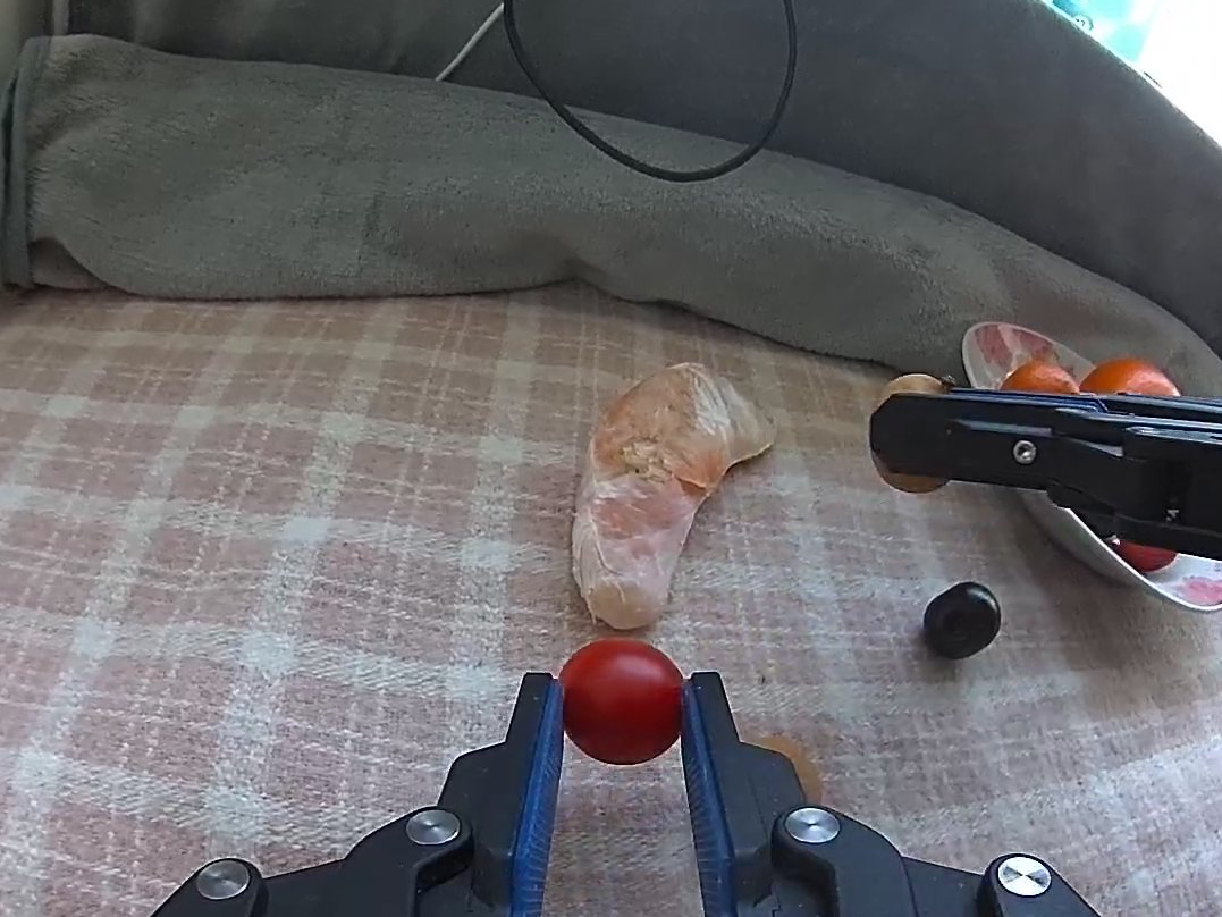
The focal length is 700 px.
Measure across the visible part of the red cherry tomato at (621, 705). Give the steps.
True size ≈ 2.5 cm
Endpoints: (621, 636), (621, 765)
Apparent size = 765 − 636 = 129 px
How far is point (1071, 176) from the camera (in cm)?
27.9
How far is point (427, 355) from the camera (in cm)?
22.3
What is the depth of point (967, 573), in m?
0.226
